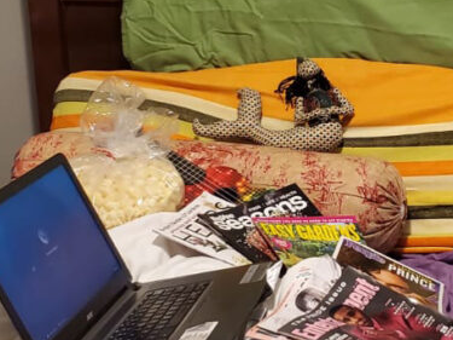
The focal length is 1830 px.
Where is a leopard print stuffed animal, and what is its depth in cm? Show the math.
Location: (306, 105)
Endpoints: (193, 132), (349, 103)
Span in the image = √((349 - 193)² + (132 - 103)²) = 159 px
Real span ≈ 25.5 cm
Depth = focal length · real span / span in the image = 1830 · 25.5 / 159 = 293.5 cm
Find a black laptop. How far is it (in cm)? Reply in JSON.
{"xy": [96, 284], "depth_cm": 243.2}
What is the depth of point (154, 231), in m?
2.642
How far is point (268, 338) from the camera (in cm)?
232.2
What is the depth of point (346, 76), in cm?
299.6
